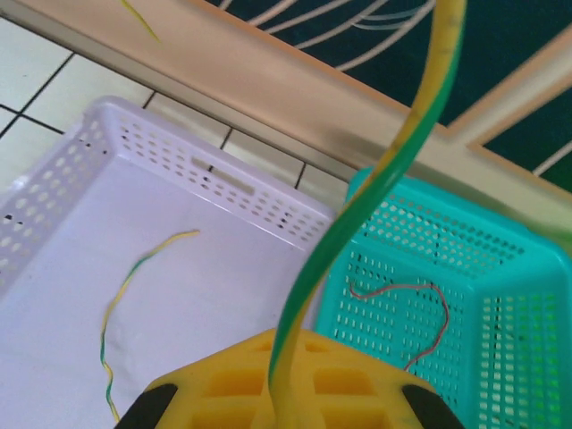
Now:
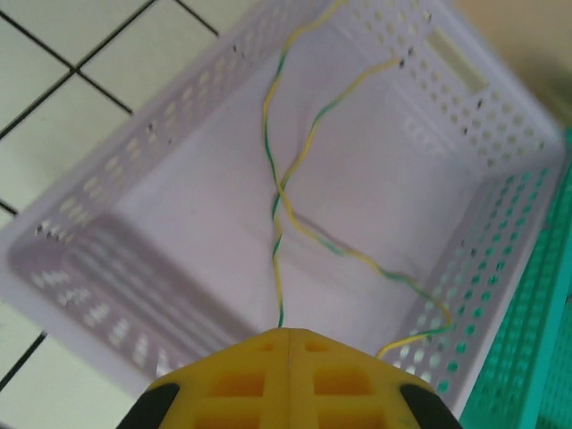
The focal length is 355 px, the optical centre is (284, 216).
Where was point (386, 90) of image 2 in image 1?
[187, 204]
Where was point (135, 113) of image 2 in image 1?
out of view
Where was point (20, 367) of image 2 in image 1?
out of view
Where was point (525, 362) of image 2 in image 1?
out of view
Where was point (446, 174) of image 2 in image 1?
[262, 263]
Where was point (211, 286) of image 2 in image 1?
out of view
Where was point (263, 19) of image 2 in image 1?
out of view
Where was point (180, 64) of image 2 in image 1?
out of view
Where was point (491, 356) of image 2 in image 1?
out of view
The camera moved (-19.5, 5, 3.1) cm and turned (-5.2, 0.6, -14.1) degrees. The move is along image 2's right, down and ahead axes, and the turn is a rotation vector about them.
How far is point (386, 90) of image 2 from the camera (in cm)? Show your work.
Match in image 1: (187, 204)
Lens distortion: small
Without the rotation = (187, 204) rotated by (5.2, -0.6, 14.1) degrees = (192, 148)
Disparity in x = 192 - 386 = -194 px
Pixels from centre = 192 - 284 = -92 px
Depth = (focal length * move right - pixels from centre * move ahead) / disparity = (355 * (-19.5) - (-92) * 3.1) / (-194) = (-6922.5 - (-285.2)) / (-194) = -6637.3 / (-194) = 34.2 cm
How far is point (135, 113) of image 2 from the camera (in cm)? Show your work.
Match in image 1: out of view, so can't triangulate
Depth by eye ≈ 17.8 cm
